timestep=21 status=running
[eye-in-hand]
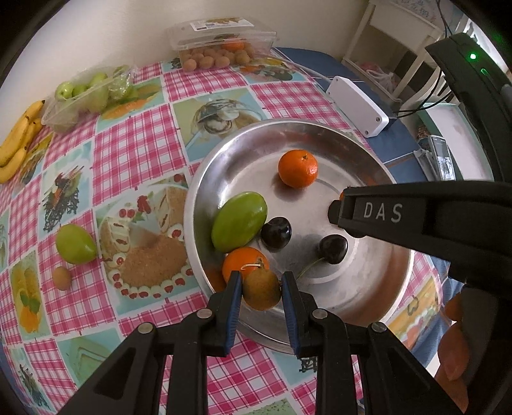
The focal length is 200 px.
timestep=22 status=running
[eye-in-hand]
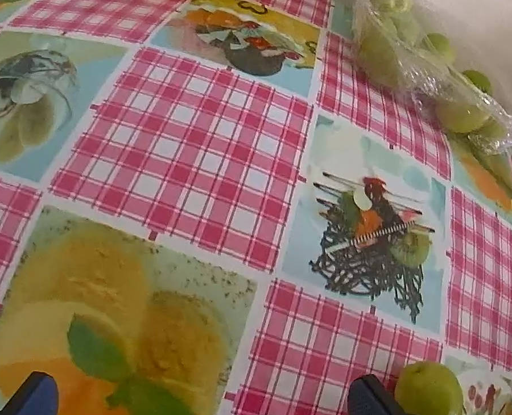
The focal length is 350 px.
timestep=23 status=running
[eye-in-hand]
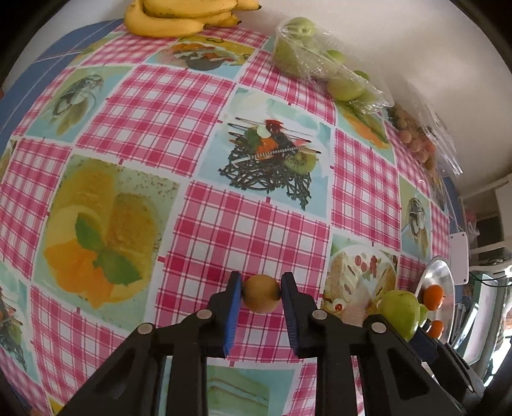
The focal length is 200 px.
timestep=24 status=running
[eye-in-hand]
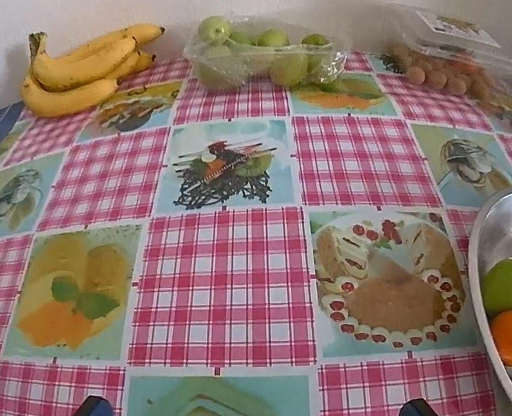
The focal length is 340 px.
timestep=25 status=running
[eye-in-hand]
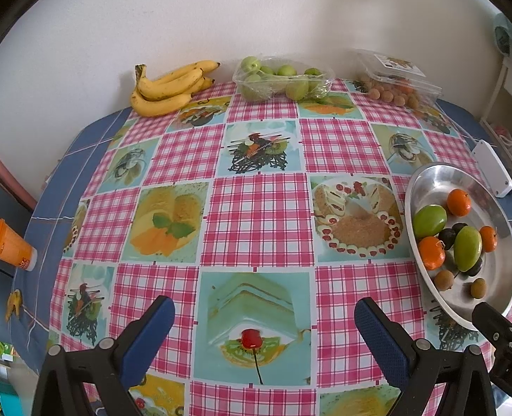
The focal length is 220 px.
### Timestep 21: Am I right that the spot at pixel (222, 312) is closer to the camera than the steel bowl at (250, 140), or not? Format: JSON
{"value": true}

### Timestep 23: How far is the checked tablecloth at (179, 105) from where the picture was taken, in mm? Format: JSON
{"value_mm": 145}

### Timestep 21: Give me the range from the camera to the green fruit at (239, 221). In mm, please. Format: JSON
{"value_mm": 151}

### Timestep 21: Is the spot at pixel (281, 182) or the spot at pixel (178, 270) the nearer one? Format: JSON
{"value": "spot at pixel (178, 270)"}

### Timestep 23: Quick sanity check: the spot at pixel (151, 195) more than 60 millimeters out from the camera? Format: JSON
{"value": true}

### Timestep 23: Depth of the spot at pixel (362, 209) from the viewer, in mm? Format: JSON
{"value_mm": 189}

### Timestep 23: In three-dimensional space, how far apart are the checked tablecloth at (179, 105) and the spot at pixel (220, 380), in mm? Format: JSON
{"value_mm": 231}

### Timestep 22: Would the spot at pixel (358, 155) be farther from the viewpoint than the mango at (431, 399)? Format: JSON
{"value": true}

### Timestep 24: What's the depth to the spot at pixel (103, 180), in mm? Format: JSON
{"value_mm": 313}

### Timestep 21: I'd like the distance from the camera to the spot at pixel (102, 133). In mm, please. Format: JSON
{"value_mm": 190}

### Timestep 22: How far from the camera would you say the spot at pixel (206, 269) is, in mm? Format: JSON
{"value_mm": 162}

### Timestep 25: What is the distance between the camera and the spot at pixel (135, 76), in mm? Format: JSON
{"value_mm": 404}

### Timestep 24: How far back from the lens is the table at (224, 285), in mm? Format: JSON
{"value_mm": 228}

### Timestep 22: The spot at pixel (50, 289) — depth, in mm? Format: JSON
{"value_mm": 136}

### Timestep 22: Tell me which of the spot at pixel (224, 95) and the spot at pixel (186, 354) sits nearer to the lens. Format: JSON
{"value": "spot at pixel (186, 354)"}

